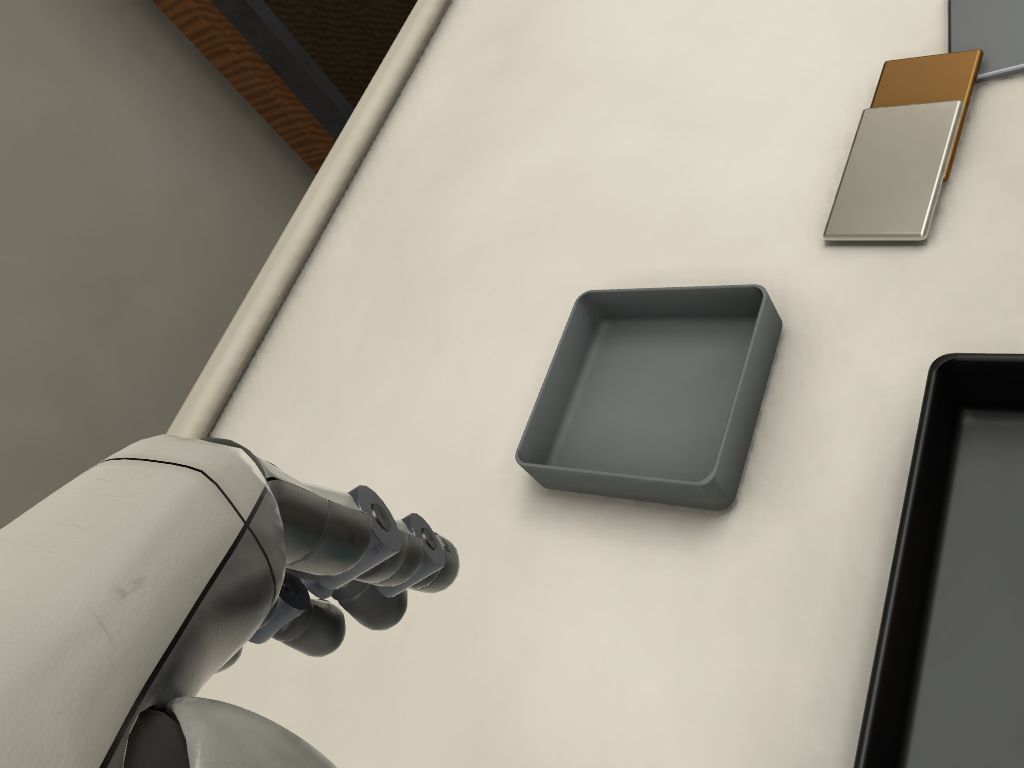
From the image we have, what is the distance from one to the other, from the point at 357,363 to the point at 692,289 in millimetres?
306

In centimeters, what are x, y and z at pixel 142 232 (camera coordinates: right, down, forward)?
(-73.0, -29.9, 175.2)

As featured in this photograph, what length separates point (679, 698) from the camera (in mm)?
437

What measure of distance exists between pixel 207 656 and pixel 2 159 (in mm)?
1723

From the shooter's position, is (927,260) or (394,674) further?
(394,674)

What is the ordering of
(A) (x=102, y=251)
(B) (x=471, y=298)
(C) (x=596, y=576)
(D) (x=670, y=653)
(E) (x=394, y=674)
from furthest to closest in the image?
1. (A) (x=102, y=251)
2. (B) (x=471, y=298)
3. (E) (x=394, y=674)
4. (C) (x=596, y=576)
5. (D) (x=670, y=653)

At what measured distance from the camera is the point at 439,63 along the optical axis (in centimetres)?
94.0

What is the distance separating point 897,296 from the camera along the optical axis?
1.630 feet

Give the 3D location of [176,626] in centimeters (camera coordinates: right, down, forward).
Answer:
(-3.8, 2.7, 10.0)

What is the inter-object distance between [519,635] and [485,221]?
0.37 meters

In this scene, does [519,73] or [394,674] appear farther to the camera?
[519,73]

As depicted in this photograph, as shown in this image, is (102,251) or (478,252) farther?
(102,251)

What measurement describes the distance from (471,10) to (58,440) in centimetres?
115.6

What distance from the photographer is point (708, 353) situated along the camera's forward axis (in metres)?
0.54

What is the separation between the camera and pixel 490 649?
20.03 inches

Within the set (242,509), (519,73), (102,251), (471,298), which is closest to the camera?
(242,509)

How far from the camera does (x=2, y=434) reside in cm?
155.9

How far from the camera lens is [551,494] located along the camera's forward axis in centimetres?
54.7

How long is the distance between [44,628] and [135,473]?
0.04m

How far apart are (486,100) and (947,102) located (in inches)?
17.21

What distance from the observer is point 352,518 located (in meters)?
0.17

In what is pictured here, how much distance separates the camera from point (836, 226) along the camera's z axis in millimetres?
535

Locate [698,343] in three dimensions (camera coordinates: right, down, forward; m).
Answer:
(0.116, -0.025, 0.549)
